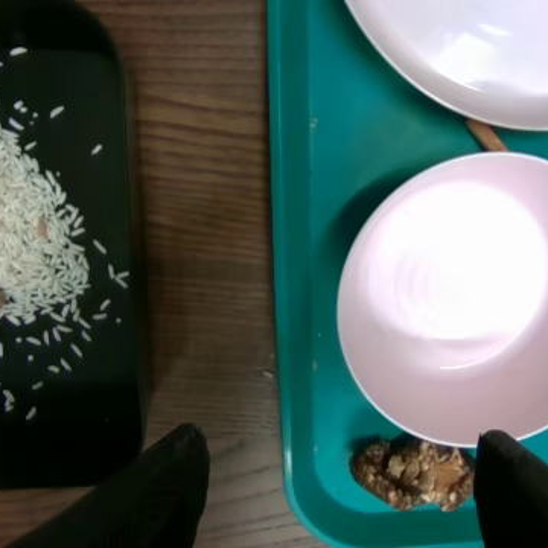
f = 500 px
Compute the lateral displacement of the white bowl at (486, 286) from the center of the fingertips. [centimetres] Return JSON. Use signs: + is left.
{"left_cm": -6.6}

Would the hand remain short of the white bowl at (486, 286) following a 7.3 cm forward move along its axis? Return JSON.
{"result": true}

